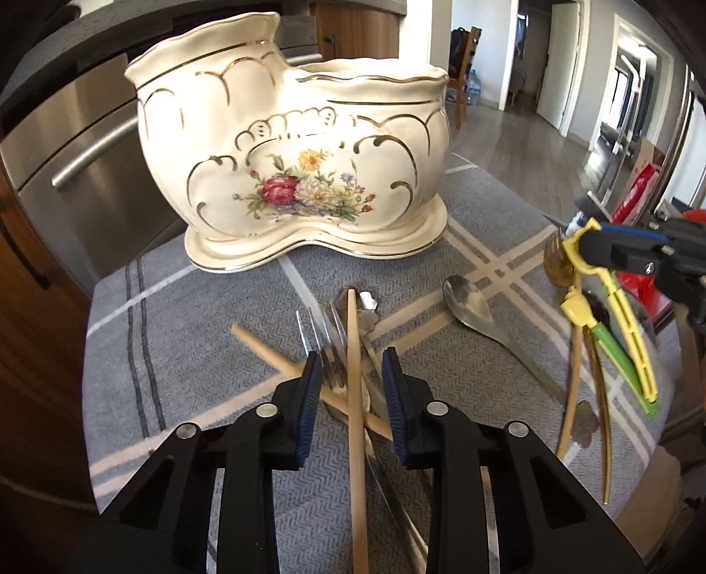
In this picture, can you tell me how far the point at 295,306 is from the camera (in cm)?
15.8

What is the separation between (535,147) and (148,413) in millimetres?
2553

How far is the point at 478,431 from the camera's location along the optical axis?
2.64 inches

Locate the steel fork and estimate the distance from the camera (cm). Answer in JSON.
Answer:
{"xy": [327, 349], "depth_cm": 14.1}

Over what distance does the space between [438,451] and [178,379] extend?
5.54 inches

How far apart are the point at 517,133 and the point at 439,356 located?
2.61m

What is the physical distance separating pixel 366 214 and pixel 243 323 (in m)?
0.09

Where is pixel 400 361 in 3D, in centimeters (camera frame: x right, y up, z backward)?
(2.5, -3.6, -13.7)

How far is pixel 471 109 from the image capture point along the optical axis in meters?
2.14

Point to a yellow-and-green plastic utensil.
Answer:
(627, 336)

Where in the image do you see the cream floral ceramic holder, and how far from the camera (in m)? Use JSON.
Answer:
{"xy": [287, 146], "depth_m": 0.106}

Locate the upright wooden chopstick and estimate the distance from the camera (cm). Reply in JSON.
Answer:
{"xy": [353, 336], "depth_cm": 13.4}

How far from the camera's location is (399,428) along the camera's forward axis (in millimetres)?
78

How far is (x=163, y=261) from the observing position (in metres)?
0.18

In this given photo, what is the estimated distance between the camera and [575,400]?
0.10m

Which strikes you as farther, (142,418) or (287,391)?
(142,418)

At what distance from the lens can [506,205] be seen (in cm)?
21.7

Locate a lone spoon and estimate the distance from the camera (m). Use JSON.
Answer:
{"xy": [470, 300], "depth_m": 0.145}

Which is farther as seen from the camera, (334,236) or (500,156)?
(500,156)

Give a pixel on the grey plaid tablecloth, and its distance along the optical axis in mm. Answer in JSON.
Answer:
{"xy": [177, 353], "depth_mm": 138}

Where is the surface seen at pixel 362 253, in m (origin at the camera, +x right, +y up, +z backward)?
(0.005, 0.022, -0.151)

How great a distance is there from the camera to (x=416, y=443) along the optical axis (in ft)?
0.23

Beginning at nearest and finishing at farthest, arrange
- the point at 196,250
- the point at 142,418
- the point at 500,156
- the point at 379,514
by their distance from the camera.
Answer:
the point at 379,514 → the point at 142,418 → the point at 196,250 → the point at 500,156
